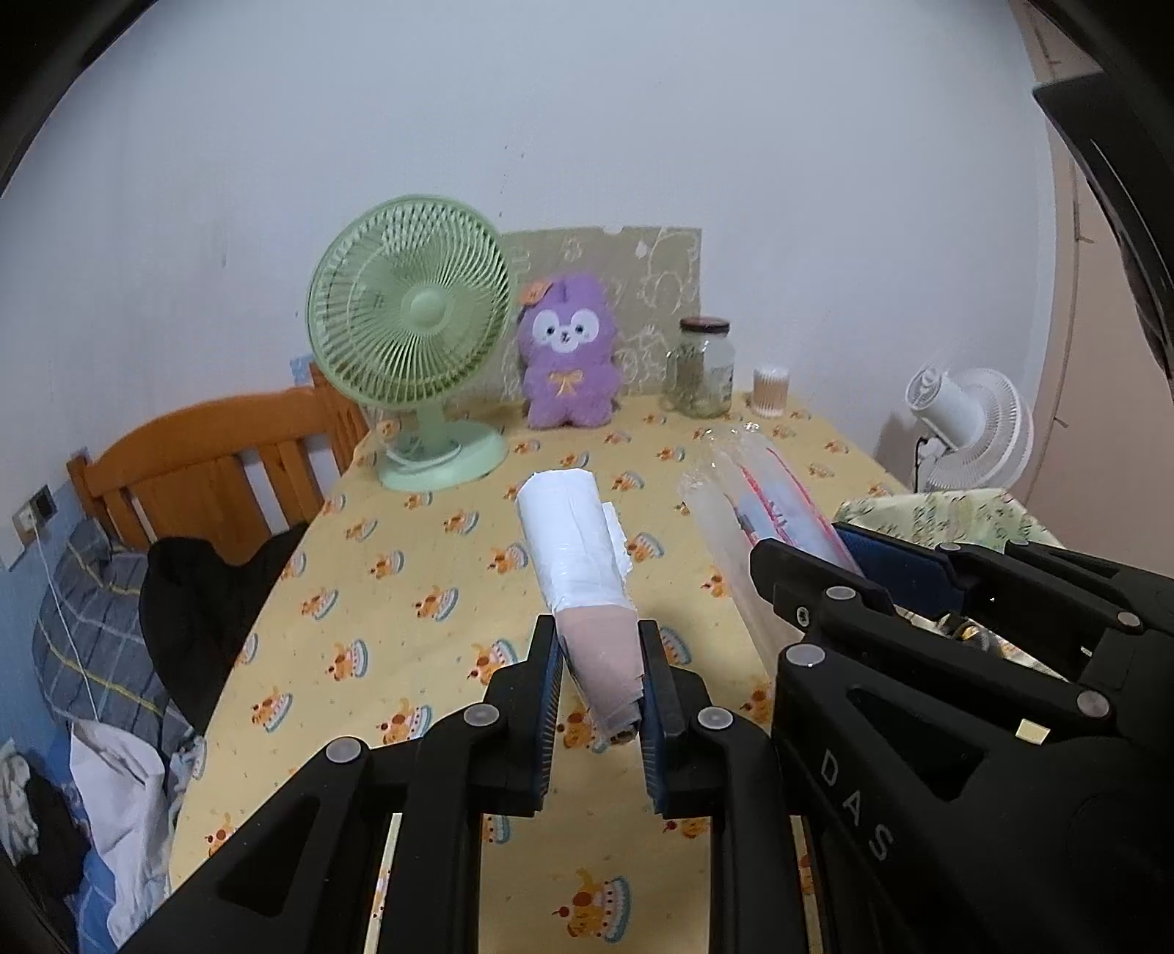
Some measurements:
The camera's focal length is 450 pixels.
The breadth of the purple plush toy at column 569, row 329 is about 12.5 cm.
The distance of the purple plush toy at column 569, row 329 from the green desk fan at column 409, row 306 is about 26.8 cm.
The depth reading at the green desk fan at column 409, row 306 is 35.3 cm.
